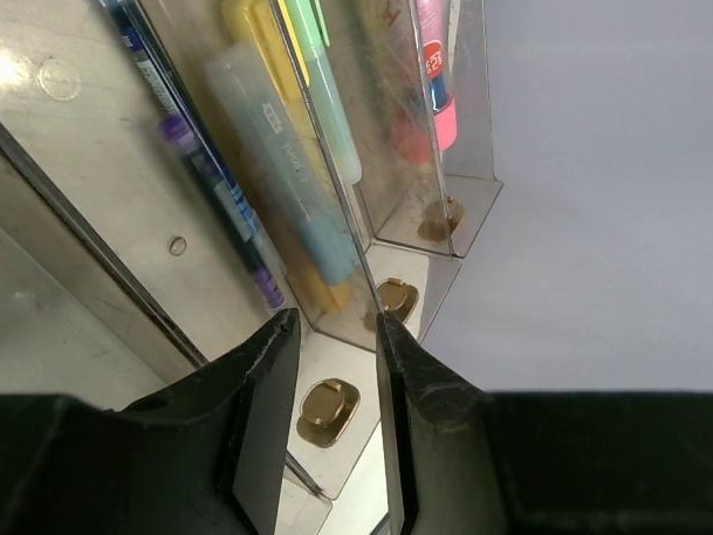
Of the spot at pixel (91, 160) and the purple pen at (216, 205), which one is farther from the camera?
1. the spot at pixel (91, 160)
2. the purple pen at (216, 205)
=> 2
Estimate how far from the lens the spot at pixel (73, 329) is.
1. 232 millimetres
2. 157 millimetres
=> 2
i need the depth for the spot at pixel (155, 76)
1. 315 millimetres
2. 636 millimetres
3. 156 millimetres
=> 3
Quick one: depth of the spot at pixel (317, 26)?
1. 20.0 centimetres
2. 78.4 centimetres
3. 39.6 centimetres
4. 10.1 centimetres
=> 1
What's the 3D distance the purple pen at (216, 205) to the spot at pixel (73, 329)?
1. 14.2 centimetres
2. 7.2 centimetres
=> 2
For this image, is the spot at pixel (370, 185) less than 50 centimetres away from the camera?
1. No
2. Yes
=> 2
